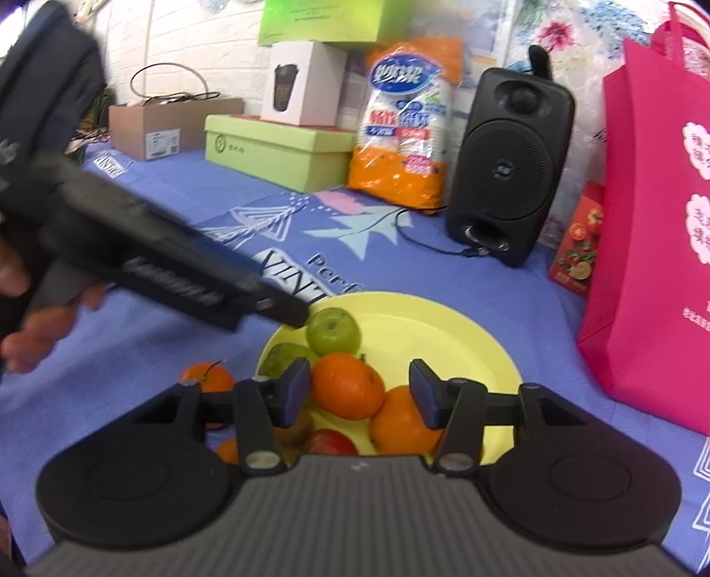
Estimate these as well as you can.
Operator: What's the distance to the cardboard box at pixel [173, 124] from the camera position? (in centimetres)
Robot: roughly 57.1 cm
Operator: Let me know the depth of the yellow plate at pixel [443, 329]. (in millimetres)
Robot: roughly 270 mm
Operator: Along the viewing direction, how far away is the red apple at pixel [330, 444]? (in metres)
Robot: roughly 0.154 m
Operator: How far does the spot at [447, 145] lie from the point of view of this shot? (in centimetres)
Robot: roughly 44.8 cm
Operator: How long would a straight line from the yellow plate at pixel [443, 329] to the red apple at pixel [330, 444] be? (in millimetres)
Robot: roughly 152 mm
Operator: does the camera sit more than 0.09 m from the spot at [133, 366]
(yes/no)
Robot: yes
